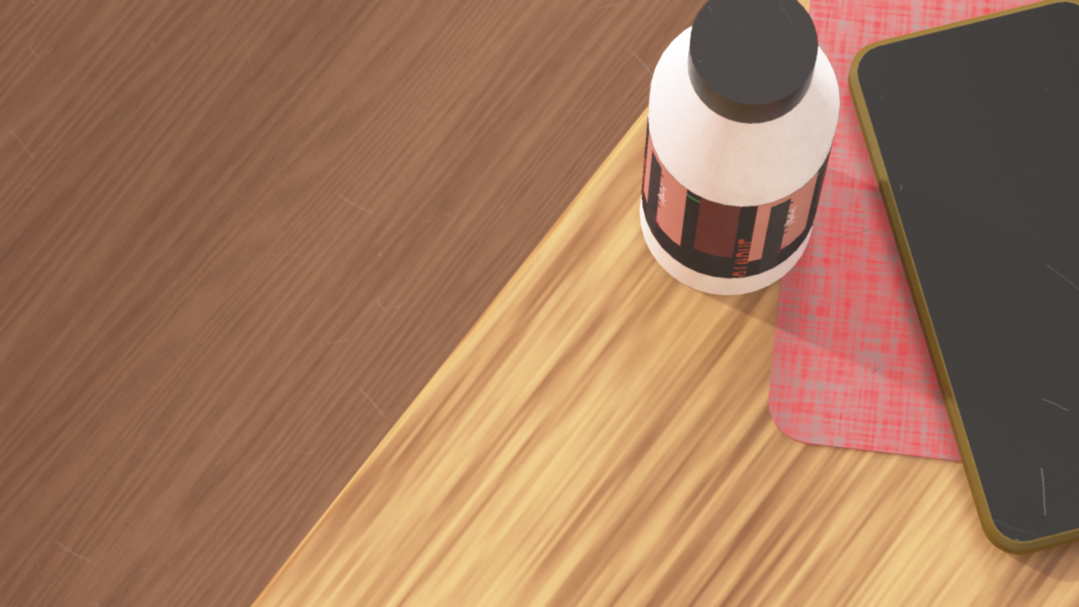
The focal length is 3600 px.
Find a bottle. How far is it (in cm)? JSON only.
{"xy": [738, 145], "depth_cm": 85.4}
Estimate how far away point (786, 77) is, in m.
0.834
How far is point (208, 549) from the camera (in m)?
1.612
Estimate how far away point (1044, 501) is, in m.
0.923
